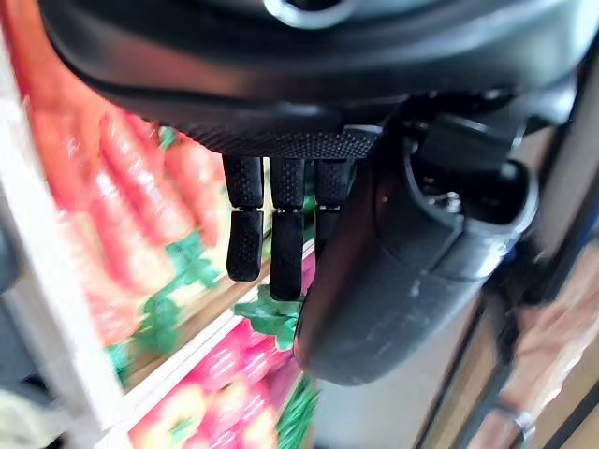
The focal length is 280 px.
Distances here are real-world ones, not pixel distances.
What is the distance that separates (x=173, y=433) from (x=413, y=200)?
0.32 metres

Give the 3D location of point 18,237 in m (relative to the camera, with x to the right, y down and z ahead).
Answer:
(-0.154, -0.001, 0.143)

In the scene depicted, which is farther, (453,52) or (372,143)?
(372,143)

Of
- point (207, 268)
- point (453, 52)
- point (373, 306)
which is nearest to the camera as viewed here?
point (453, 52)

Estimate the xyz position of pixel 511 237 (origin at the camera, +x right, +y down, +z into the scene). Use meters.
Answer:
(0.035, 0.000, 0.051)

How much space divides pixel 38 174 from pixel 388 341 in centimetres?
17.6

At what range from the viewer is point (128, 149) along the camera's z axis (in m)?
0.17

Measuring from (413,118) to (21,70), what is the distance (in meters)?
0.17

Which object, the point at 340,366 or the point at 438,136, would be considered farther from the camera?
the point at 340,366

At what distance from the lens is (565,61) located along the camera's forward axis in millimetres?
41

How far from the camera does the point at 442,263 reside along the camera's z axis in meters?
0.05

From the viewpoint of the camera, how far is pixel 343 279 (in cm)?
6.4

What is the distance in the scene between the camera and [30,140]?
13.0cm

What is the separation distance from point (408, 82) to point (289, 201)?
108 millimetres

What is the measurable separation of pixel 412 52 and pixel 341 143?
32 millimetres

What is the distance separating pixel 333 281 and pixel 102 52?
2.34 inches

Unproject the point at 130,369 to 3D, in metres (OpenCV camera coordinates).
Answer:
(-0.150, 0.106, 0.228)

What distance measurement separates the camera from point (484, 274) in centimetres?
5.7

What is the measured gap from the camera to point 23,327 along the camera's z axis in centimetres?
18.3

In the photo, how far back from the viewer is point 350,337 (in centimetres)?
7.3

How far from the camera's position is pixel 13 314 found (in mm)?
178

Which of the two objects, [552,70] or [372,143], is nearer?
[552,70]

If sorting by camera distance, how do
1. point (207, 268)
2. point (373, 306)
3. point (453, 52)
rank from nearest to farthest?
1. point (453, 52)
2. point (373, 306)
3. point (207, 268)
